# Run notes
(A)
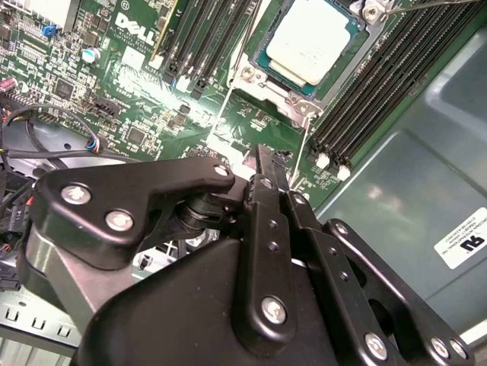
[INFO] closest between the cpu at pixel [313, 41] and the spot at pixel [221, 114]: The cpu at pixel [313, 41].
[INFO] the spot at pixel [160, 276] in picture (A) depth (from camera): 0.066 m.
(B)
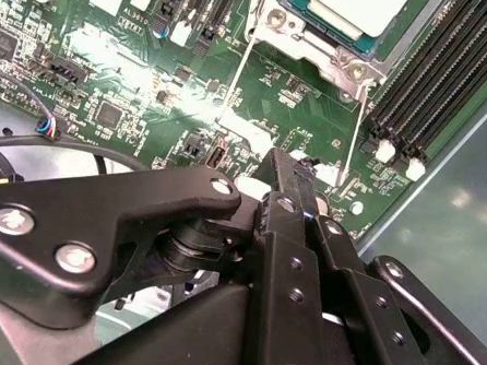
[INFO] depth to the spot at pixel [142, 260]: 0.102 m.
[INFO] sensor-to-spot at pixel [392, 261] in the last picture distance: 0.124 m.
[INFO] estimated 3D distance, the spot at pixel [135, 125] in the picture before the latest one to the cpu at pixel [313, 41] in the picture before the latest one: 0.140 m.
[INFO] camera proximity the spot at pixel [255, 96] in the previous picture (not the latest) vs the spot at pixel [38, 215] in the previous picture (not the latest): The spot at pixel [38, 215] in the previous picture (not the latest).
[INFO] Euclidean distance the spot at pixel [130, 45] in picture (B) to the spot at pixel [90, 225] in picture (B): 0.158 m.
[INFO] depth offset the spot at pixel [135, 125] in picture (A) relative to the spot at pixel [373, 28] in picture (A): 0.037 m.
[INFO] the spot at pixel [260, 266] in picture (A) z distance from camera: 0.072 m.
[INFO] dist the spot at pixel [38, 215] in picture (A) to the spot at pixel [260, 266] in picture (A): 0.051 m.
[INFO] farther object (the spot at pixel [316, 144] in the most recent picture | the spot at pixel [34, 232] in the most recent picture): The spot at pixel [316, 144] in the most recent picture.
